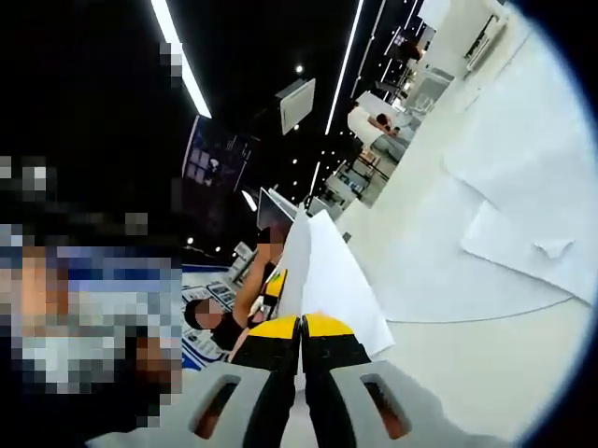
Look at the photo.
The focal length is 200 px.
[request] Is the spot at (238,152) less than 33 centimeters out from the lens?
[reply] No
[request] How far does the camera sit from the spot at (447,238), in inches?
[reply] Around 5.4 inches.
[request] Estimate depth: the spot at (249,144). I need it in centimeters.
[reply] About 75.4 centimeters from the camera.
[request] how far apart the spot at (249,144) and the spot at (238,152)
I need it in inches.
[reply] Roughly 2.4 inches in a straight line.
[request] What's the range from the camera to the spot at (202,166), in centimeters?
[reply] It's about 83.3 centimeters away.
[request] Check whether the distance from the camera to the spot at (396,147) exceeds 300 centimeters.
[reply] No
